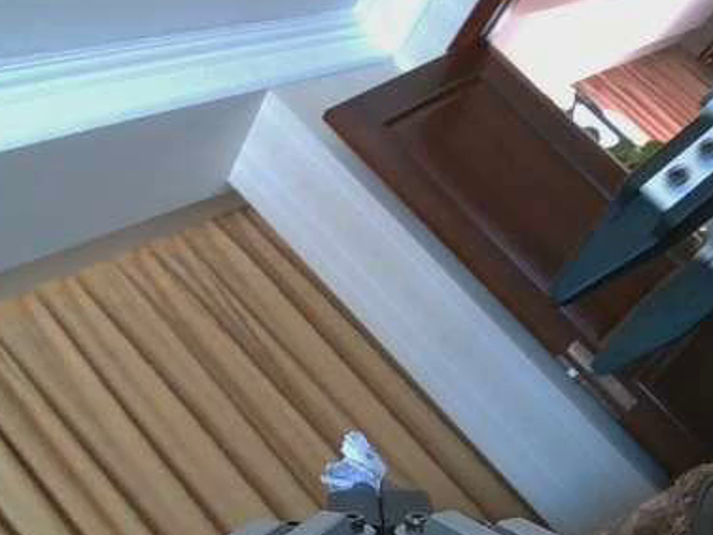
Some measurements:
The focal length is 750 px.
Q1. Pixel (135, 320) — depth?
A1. 8.8 feet

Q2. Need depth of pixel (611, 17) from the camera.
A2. 8.3 feet

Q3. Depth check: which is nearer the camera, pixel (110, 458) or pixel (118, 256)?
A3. Pixel (110, 458)

